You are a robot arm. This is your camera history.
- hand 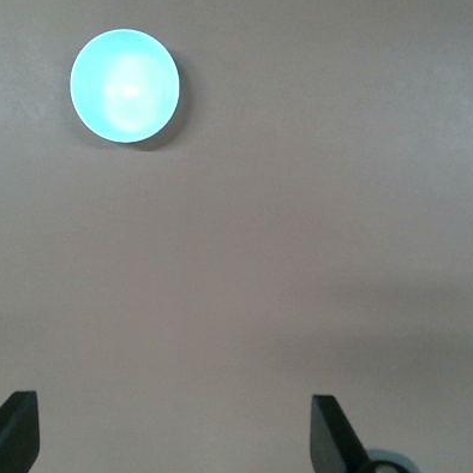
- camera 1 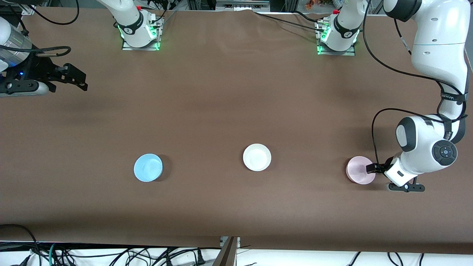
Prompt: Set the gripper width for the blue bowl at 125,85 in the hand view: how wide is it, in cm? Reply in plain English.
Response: A gripper closing on the blue bowl at 125,85 in the hand view needs an opening of about 12 cm.

